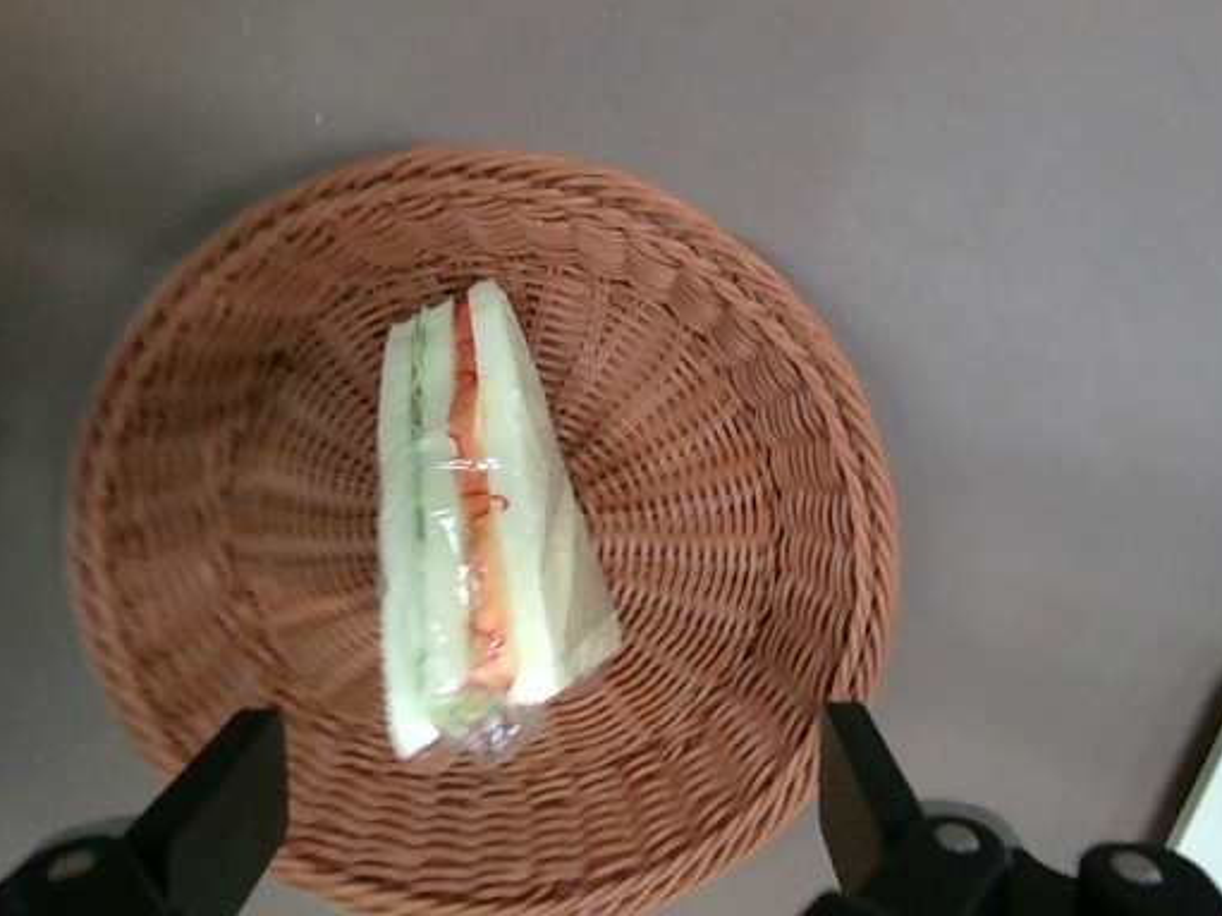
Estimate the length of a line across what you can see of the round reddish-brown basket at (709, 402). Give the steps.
Real span ≈ 28.9 cm
Opposite edges: (70, 530), (895, 530)
Span in pixels = 895 − 70 = 825 px
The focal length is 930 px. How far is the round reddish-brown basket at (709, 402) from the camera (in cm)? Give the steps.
Depth = focal length × real span ÷ span in pixels = 930 × 28.9 ÷ 825 = 32.6 cm
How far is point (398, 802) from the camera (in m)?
0.374
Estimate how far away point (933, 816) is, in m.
0.107
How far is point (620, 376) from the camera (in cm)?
35.4
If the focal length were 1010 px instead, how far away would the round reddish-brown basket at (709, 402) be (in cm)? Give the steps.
Depth = focal length × real span ÷ span in pixels = 1010 × 28.9 ÷ 825 = 35.4 cm
